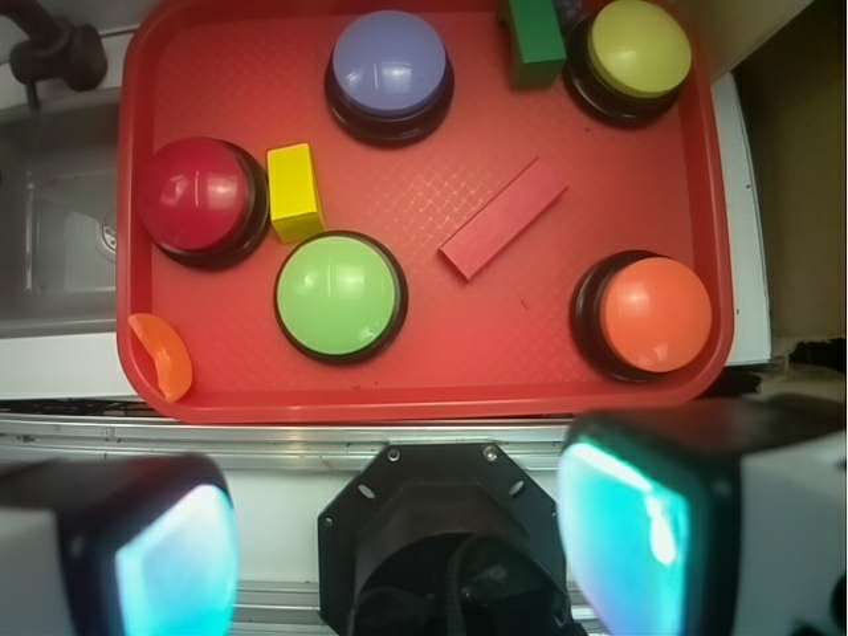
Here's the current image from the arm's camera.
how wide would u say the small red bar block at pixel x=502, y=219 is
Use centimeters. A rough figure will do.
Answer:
3 centimeters
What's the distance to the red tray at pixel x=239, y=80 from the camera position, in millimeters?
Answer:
300 millimeters
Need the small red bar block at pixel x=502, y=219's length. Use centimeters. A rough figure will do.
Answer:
9 centimeters
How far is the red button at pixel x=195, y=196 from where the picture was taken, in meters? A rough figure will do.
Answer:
0.26 meters
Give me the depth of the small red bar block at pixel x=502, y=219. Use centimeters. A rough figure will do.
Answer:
29 centimeters
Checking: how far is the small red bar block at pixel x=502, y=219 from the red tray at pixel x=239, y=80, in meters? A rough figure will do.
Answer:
0.21 meters
